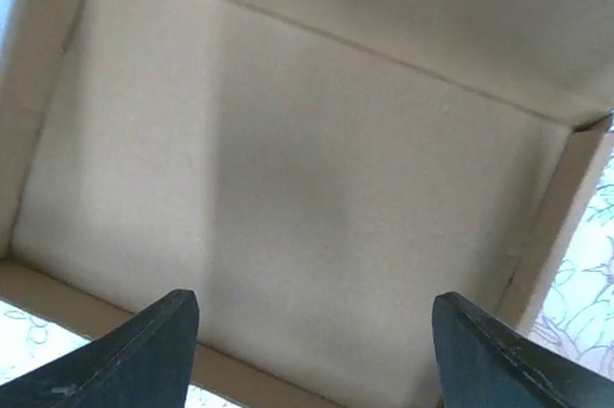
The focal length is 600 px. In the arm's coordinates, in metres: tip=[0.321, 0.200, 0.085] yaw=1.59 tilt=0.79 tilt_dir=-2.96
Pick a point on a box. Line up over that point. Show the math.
Box: at (317, 72)
Going straight down, the gripper lands at: (350, 258)
Error right in the image ≈ -0.012 m
Error up in the image ≈ 0.069 m
Image right, in the arm's axes = (cos(yaw), sin(yaw)) = (cos(1.59), sin(1.59)) = (-0.019, 1.000)
Image up, in the arm's axes = (-sin(yaw), cos(yaw)) = (-1.000, -0.019)
Move = error right · image right + error up · image up = -0.012 · (-0.019, 1.000) + 0.069 · (-1.000, -0.019) = (-0.069, -0.013) m
Target = tip + move = (0.321, 0.200) + (-0.069, -0.013) = (0.252, 0.187) m
Distance to move = √((-0.069)² + (-0.013)²) = 0.070 m
Lined up before the move (within 0.02 m)? 0.070 ≥ 0.02, so no
